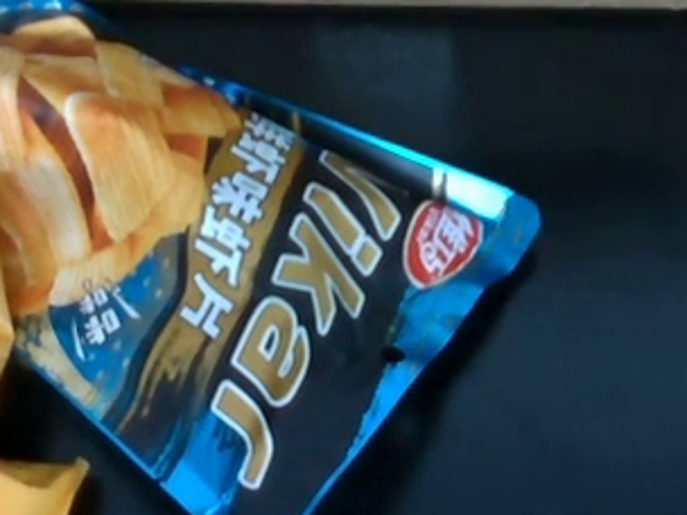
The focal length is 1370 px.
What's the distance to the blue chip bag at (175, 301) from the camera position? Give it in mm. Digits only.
407
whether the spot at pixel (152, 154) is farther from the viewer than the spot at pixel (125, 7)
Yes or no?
No.
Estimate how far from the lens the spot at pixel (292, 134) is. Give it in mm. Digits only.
447
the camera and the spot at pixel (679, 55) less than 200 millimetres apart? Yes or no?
No.
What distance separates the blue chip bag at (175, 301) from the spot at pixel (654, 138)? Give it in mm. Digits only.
173
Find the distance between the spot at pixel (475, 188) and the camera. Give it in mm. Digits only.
442
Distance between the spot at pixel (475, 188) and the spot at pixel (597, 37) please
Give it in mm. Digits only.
84
